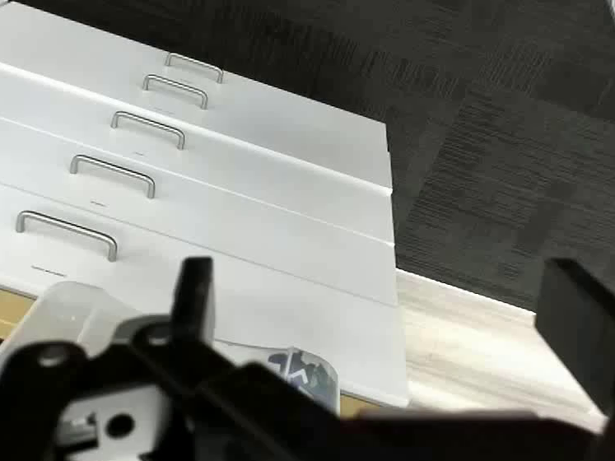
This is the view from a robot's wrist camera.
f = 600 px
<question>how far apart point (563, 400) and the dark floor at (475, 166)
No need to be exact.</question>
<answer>76 cm</answer>
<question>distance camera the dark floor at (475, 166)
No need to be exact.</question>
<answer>143 cm</answer>
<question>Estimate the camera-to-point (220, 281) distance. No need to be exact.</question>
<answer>67 cm</answer>
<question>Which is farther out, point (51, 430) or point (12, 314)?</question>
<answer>point (12, 314)</answer>
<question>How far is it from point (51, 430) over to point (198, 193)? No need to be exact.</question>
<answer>73 cm</answer>
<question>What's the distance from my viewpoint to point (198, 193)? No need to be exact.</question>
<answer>80 cm</answer>
